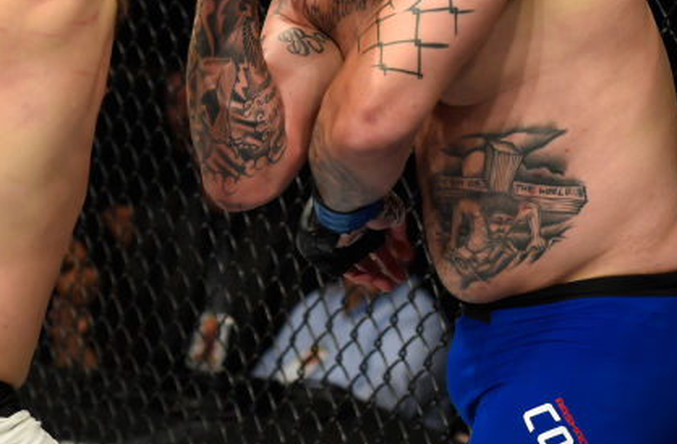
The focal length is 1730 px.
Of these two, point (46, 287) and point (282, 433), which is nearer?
point (46, 287)

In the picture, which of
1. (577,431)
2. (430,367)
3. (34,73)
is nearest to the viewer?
(34,73)

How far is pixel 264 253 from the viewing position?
12.0 ft

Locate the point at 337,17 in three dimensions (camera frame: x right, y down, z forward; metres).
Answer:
(0.00, -0.25, 2.12)

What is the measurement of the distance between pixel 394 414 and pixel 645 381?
140 centimetres

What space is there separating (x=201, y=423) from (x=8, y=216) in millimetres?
2040

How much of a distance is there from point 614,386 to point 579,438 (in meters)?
0.07

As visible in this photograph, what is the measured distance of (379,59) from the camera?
1.79 m

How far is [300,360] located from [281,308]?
30 cm

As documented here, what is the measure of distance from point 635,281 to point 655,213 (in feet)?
0.26

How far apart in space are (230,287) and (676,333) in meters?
1.74

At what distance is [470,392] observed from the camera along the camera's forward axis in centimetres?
200

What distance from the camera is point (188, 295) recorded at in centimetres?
359

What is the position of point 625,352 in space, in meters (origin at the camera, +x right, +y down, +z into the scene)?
(0.31, 0.14, 1.90)

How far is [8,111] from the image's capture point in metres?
1.59

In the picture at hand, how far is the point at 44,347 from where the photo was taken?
3664 millimetres

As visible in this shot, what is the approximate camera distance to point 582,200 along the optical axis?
190 cm

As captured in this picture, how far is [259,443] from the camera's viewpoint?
3.28 m

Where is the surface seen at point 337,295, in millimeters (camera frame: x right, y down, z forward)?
(-3, 156, 3696)

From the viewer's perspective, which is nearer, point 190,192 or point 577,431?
point 577,431

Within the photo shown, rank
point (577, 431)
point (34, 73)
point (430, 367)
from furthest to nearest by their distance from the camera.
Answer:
point (430, 367) → point (577, 431) → point (34, 73)

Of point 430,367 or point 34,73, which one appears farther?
point 430,367

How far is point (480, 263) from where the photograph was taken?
1.95 meters
